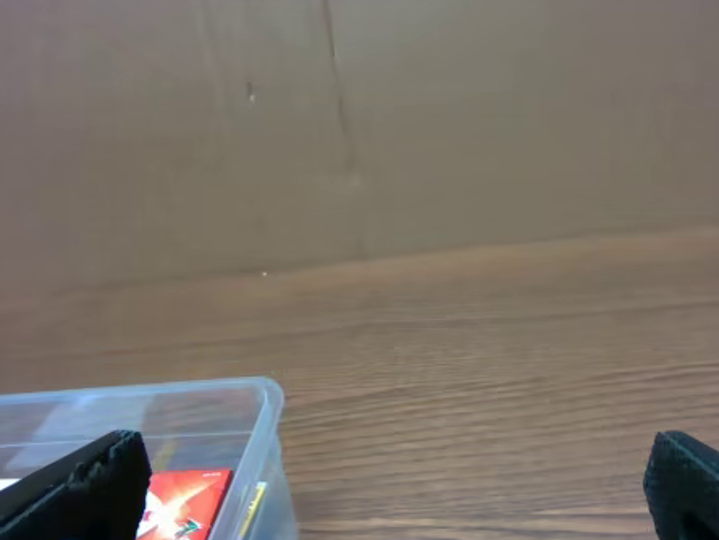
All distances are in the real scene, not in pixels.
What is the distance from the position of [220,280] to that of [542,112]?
0.436m

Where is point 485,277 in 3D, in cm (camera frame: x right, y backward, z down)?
(13.7, -55.9, 0.8)

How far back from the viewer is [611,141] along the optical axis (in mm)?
564

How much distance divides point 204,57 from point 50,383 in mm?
373

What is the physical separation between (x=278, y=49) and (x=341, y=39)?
7.0 centimetres

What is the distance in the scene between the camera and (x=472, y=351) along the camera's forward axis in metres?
0.441

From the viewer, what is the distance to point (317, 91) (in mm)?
586

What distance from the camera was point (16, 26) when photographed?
0.599 metres

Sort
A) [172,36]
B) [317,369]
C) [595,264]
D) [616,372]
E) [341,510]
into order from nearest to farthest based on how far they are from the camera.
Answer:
1. [341,510]
2. [616,372]
3. [317,369]
4. [595,264]
5. [172,36]

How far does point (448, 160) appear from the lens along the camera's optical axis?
0.597 m

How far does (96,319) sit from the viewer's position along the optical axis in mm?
639

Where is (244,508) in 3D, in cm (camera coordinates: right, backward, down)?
(-4.5, -21.1, 9.5)

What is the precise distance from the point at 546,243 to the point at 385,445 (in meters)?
0.353

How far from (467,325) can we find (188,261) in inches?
15.40

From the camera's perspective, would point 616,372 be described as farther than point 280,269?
No

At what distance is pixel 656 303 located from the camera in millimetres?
453

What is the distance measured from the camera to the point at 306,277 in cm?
64.3

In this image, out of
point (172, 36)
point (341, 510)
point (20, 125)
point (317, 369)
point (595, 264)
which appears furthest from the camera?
point (20, 125)

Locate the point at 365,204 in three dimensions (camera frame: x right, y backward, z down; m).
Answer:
(0.009, -0.632, -0.079)

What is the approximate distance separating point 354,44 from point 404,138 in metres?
0.113

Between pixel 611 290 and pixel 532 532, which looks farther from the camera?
pixel 611 290

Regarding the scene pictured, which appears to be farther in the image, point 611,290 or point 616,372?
point 611,290

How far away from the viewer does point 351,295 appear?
1.891ft
